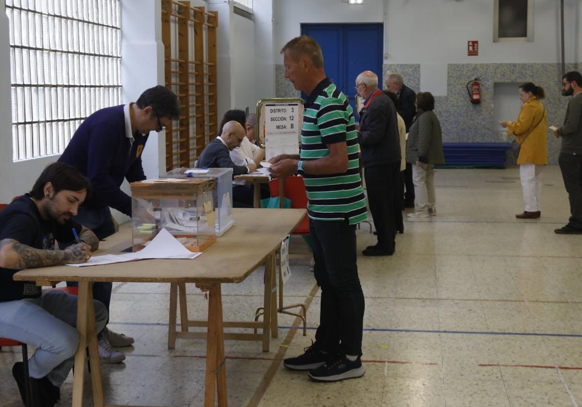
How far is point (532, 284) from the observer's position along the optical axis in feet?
17.3

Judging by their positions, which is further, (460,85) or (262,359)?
(460,85)

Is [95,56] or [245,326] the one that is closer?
[245,326]

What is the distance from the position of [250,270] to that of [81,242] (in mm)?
832

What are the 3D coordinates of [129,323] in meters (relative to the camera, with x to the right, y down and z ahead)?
(-1.00, 0.74, 4.40)

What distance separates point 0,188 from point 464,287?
132 inches

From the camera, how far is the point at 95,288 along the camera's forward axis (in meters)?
3.72

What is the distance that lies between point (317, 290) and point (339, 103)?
2207 millimetres

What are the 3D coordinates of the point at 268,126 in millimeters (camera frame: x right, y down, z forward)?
(-161, -548, 5098)

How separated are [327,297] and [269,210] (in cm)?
76

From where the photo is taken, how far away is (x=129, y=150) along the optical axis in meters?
3.73

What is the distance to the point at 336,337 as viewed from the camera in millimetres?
3600

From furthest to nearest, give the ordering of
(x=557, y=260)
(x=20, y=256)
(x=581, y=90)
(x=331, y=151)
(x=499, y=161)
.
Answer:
(x=499, y=161) → (x=581, y=90) → (x=557, y=260) → (x=331, y=151) → (x=20, y=256)

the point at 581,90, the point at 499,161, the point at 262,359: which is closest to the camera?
the point at 262,359

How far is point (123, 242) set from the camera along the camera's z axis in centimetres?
329

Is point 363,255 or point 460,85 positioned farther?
point 460,85

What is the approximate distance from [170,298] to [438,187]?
7.49 meters

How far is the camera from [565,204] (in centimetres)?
897

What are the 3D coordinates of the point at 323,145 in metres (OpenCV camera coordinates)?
(0.15, -0.26, 3.27)

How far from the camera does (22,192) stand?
229 inches

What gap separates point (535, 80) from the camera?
13312 millimetres

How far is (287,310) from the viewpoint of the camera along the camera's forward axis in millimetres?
4719

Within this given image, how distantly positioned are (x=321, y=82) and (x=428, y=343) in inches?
65.4
